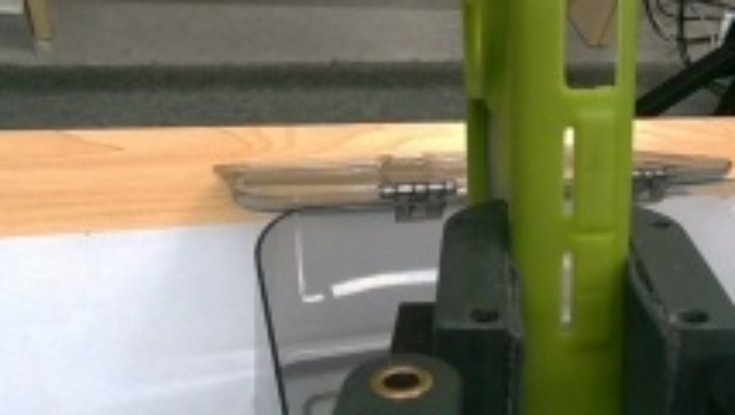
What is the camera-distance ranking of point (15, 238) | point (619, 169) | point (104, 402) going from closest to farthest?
point (619, 169) < point (104, 402) < point (15, 238)

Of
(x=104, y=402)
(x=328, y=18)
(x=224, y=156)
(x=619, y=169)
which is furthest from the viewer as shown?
(x=328, y=18)

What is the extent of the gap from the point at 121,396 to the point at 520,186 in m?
0.273

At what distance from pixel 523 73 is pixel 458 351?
0.107ft

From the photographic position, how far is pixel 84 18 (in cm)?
152.6

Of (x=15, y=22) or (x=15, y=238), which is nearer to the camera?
(x=15, y=238)

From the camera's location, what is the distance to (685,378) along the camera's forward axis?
7.3 centimetres

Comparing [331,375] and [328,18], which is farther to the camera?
[328,18]

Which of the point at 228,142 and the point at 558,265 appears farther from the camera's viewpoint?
the point at 228,142

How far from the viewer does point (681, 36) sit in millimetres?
1852

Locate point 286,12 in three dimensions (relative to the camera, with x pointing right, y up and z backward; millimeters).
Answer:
(-165, 419, -1650)

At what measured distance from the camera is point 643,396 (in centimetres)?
8.0

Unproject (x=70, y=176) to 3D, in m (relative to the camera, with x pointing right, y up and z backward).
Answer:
(-0.156, 0.016, -0.426)

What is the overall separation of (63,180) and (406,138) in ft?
0.651

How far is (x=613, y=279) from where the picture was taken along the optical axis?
3.41 inches

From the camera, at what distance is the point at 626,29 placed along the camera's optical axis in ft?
0.269

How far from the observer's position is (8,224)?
39.8 centimetres

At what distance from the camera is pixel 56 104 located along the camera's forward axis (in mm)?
1359

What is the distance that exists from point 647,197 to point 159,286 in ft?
0.737

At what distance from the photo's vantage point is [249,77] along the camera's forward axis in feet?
4.849

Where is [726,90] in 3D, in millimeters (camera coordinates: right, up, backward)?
(802, 263, -1574)

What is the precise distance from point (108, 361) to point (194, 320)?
0.127 feet

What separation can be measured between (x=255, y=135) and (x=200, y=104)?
3.198 feet
